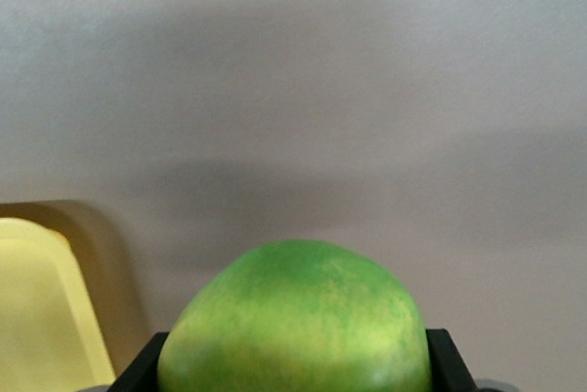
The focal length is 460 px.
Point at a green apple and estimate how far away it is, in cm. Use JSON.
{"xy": [297, 356], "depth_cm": 11.2}
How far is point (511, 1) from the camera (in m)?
0.244
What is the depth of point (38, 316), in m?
0.331
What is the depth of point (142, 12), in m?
0.254
